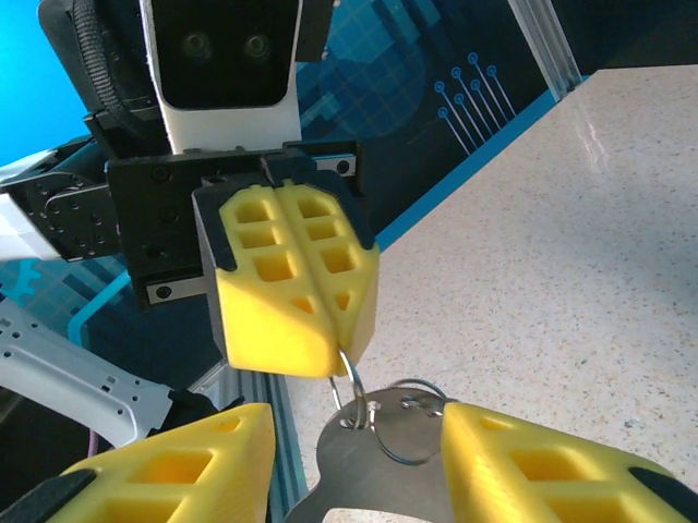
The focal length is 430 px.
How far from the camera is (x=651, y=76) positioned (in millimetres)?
591

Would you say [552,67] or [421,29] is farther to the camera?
[552,67]

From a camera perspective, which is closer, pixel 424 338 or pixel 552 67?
pixel 424 338

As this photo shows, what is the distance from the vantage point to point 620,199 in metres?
0.468

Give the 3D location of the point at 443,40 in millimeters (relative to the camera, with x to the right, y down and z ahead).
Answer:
(153, -371, 698)

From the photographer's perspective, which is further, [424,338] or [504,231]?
[504,231]

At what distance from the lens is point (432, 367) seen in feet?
1.542

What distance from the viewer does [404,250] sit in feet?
2.227

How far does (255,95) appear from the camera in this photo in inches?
5.90

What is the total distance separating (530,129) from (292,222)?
0.677m

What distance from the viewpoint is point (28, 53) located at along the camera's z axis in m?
0.569

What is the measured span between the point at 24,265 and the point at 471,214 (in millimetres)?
697

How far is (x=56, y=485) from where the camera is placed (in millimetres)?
61

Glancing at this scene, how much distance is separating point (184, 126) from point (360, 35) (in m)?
0.604

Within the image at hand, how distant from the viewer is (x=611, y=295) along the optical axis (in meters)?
0.395

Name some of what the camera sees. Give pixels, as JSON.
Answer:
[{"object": "keyring", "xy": [376, 471]}]

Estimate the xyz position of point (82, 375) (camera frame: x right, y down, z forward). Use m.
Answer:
(-0.260, 0.106, 0.409)

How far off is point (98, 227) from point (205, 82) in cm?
14.4
